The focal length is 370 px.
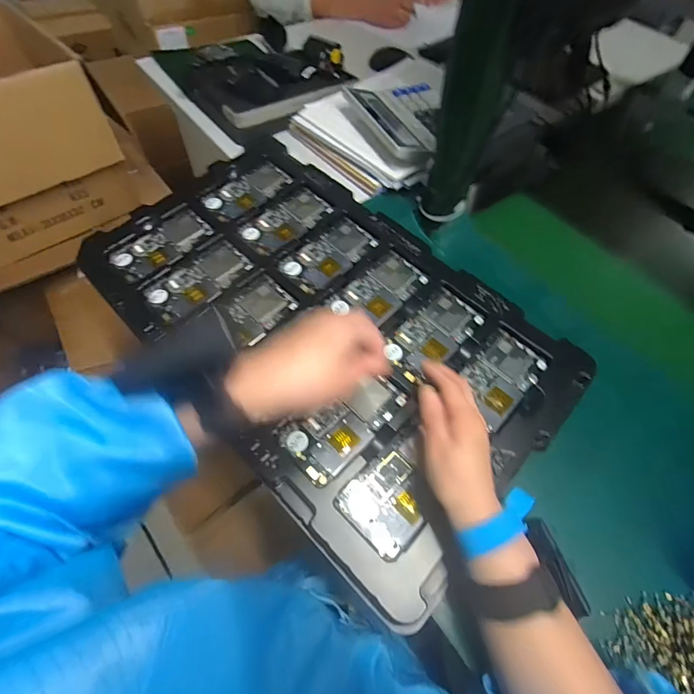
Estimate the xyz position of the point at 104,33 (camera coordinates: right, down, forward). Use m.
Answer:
(-0.904, -1.166, 1.386)

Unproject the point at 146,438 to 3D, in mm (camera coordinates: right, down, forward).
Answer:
(-121, 55, 225)

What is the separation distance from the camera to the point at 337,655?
0.216 m

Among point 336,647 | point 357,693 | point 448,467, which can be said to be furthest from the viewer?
point 448,467

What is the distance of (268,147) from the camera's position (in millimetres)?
571

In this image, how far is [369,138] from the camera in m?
0.561

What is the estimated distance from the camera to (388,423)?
374 millimetres

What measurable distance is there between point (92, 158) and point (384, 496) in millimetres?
896

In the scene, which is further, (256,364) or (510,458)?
(510,458)

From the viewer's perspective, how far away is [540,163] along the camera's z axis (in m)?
0.725

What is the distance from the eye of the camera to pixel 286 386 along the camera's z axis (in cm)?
25.0

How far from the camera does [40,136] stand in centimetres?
71.8

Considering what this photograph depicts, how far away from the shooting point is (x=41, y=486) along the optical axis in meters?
0.201

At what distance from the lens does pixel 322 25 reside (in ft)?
2.933

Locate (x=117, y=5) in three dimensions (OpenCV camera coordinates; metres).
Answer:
(-0.703, -1.048, 1.142)

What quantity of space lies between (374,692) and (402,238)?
44.1 centimetres

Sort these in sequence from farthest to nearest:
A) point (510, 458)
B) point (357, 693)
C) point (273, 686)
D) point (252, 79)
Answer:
1. point (252, 79)
2. point (510, 458)
3. point (357, 693)
4. point (273, 686)

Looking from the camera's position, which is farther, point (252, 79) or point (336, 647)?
point (252, 79)

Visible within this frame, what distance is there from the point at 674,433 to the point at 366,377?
38.4 cm

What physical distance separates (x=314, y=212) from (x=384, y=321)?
0.194 metres

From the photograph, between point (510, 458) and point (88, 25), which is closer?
point (510, 458)

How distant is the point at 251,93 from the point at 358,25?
0.470 m

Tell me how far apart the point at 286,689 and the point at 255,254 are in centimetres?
42.1
